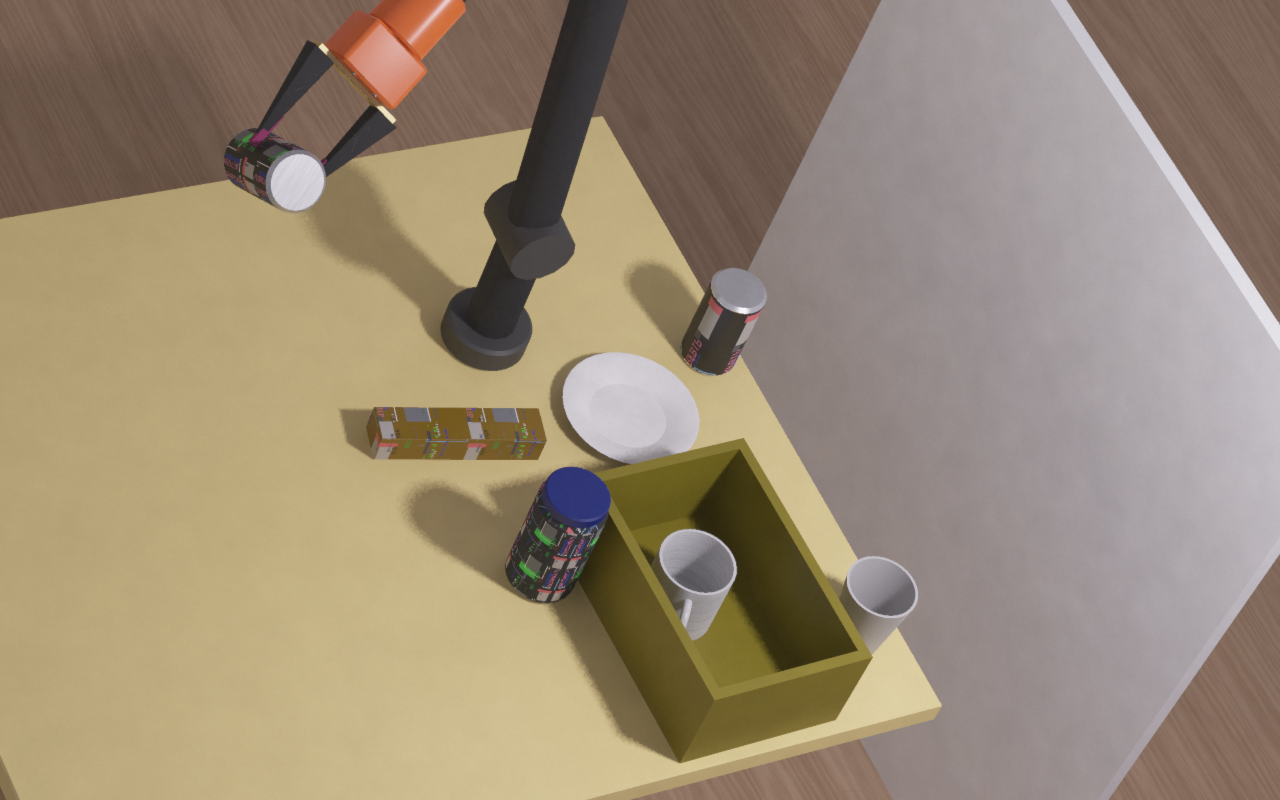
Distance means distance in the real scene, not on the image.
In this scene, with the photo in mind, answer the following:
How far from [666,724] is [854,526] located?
967 mm

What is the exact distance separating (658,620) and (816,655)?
0.204m

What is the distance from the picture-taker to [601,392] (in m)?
4.701

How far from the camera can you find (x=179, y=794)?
13.794 feet

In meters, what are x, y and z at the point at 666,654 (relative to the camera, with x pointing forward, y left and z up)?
(4.395, -0.028, -0.267)

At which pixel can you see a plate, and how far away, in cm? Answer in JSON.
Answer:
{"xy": [630, 407], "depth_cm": 470.0}

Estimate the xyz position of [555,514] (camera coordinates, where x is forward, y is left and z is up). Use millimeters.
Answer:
(4387, 88, -120)

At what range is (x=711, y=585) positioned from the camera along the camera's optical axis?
4.540 m

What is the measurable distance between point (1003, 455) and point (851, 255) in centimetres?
36.6

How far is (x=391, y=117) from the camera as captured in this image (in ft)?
14.193

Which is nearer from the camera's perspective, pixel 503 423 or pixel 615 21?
pixel 615 21

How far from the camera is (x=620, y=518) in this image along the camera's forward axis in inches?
174.85

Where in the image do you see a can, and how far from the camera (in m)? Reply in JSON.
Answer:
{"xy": [723, 321], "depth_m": 4.696}

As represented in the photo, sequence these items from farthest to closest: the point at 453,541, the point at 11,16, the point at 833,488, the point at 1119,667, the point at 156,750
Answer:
the point at 11,16
the point at 833,488
the point at 1119,667
the point at 453,541
the point at 156,750

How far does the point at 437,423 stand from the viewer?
14.950ft

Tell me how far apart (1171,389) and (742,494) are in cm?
52.0

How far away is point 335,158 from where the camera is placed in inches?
169.74

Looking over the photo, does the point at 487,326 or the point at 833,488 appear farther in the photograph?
the point at 833,488

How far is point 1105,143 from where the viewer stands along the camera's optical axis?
4734mm
